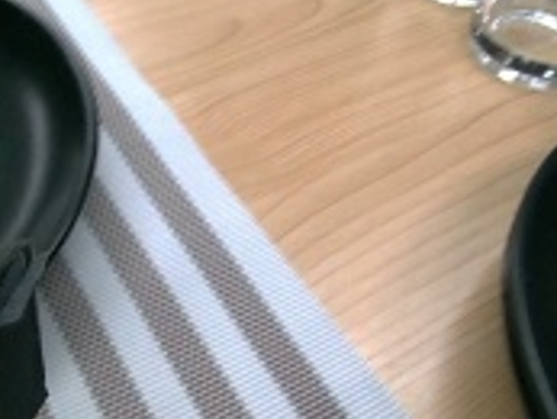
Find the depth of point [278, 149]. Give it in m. 0.255 meters
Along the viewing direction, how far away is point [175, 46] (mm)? 292 millimeters
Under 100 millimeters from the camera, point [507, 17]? no
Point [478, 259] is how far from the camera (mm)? 229 millimeters
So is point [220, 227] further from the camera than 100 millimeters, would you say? yes
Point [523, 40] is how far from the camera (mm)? 283 millimeters
